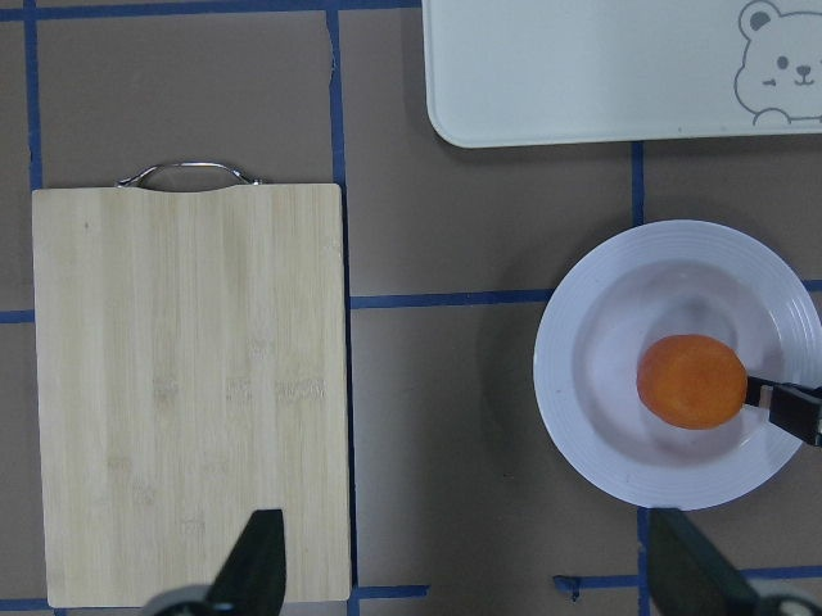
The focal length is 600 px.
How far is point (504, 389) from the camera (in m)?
0.49
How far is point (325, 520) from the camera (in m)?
0.48
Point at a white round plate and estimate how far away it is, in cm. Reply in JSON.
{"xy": [674, 276], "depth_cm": 47.1}
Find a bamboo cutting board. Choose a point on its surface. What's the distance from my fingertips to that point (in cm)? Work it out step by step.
Where the fingertips would meet: pixel (460, 523), depth ≈ 16.0 cm
Bamboo cutting board: pixel (193, 313), depth ≈ 47.2 cm
Ahead = object depth - fingertip depth = 47.2 - 16.0 = 31.2 cm
Right of the fingertips ≈ -18.8 cm
Down from the fingertips ≈ -5.5 cm
Distance = sqrt(ahead^2 + right^2 + down^2) = sqrt(31.2^2 + (-18.8)^2 + (-5.5)^2) = 36.8 cm
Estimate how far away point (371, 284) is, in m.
0.48
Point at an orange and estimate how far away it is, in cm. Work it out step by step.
Pixel: (691, 377)
Edges: (692, 335), (692, 427)
Size in the image = 427 - 335 = 92 px
Actual size ≈ 6.6 cm
Distance = focal length * actual size / size in the image = 600 * 6.6 / 92 = 43.0 cm
